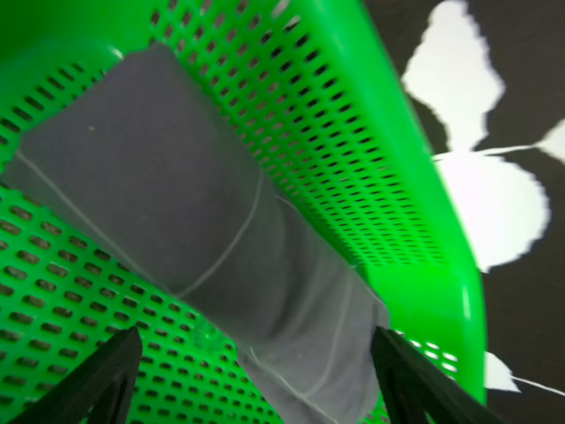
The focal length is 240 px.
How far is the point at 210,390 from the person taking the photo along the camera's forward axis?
0.148 m

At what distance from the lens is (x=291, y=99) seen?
0.123 metres

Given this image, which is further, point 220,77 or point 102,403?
point 220,77

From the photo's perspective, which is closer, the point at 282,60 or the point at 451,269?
the point at 282,60

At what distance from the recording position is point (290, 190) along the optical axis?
170 millimetres

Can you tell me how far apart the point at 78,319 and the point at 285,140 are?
137mm

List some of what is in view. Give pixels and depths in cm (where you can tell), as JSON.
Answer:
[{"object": "roll", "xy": [183, 191]}, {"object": "basket wall", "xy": [348, 147], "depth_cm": 13.6}]

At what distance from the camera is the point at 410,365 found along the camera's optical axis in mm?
71

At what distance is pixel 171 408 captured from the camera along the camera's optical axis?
13.1cm

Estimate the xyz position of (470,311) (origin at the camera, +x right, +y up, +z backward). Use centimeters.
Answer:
(14.8, -7.4, -20.6)

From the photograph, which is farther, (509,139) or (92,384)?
(509,139)

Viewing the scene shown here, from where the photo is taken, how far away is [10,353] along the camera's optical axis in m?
0.088

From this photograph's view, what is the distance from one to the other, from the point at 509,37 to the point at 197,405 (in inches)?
10.70

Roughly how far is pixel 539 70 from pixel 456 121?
4.3 cm

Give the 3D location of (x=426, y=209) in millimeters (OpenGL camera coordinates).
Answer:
(90, 2, -160)

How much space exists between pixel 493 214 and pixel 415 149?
12.0 cm

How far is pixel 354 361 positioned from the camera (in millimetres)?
145

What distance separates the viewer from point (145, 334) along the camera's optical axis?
124mm
